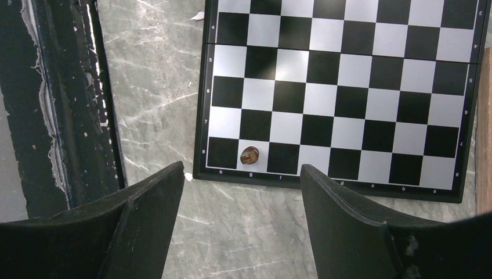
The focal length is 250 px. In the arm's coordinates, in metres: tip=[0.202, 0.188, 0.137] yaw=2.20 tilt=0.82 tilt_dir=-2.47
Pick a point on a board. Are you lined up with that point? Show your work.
Board: pixel (339, 79)
Spot straight below the gripper: (248, 155)
Offset right in the picture: about 0.089 m
Offset up in the picture: about 0.073 m
Picture right, in the arm's axes = (cos(yaw), sin(yaw)) = (cos(2.20), sin(2.20)) = (-0.589, 0.808)
Picture up, in the arm's axes = (-sin(yaw), cos(yaw)) = (-0.808, -0.589)
Move = offset right * picture right + offset up * picture up = 0.089 * (-0.589, 0.808) + 0.073 * (-0.808, -0.589) = (-0.111, 0.029) m
New position = tip + move = (0.202, 0.188) + (-0.111, 0.029) = (0.091, 0.217) m
Length of the move = sqrt((-0.111)^2 + 0.029^2) = 0.115 m
Lined up (within 0.02 m)? 0.115 >= 0.02, so no
